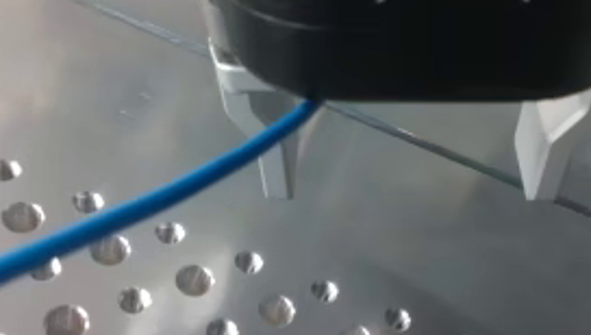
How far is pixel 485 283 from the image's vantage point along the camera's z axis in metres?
0.182

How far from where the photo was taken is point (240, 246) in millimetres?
167

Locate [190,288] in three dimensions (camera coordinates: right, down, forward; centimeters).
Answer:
(-2.4, 2.8, 15.5)

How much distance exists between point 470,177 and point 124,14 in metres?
0.121

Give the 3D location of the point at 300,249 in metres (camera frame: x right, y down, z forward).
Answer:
(0.001, 0.021, 0.172)

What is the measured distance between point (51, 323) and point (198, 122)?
0.229 feet

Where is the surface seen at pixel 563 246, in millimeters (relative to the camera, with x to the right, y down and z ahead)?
(85, 25, 202)

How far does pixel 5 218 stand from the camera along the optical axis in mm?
154

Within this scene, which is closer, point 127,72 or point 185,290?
point 185,290

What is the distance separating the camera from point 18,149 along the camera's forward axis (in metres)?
0.167

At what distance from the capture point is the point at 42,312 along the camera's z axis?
0.142 m

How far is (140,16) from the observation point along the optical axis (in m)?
0.214

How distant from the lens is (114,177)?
170 millimetres

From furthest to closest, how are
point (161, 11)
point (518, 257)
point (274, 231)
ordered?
point (161, 11) → point (518, 257) → point (274, 231)

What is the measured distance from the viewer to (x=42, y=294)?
0.473 ft

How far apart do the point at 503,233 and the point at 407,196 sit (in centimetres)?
3.2

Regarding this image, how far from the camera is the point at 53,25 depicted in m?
0.200

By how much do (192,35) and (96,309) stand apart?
0.101 meters

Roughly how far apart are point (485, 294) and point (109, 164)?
10.6 centimetres

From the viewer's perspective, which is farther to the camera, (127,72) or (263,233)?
(127,72)

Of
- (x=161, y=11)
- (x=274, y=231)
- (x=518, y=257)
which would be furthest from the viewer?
(x=161, y=11)

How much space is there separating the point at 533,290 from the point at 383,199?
5.1cm

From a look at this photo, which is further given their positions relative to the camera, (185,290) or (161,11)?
(161,11)
